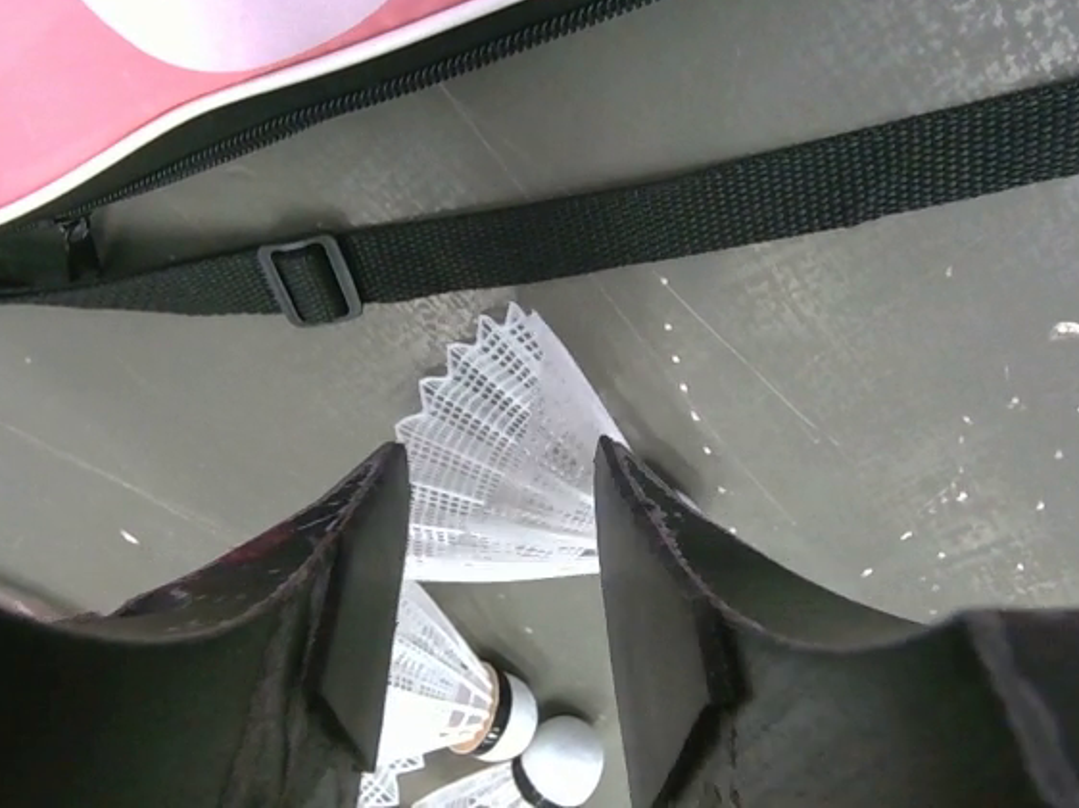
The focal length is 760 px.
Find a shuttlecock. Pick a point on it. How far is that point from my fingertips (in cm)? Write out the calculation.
Where the fingertips would meet: pixel (503, 456), depth: about 14.9 cm
Shuttlecock: pixel (503, 438), depth: about 17.6 cm
Ahead = object depth - fingertip depth = 17.6 - 14.9 = 2.7 cm
Right of the fingertips: about 0.0 cm
Down from the fingertips: about 0.0 cm
Distance = sqrt(ahead^2 + right^2 + down^2) = sqrt(2.7^2 + 0.0^2 + 0.0^2) = 2.7 cm
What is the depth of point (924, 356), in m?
0.166
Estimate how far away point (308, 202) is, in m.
0.172
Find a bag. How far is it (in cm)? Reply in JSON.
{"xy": [75, 79], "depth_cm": 14.6}
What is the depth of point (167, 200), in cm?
17.7
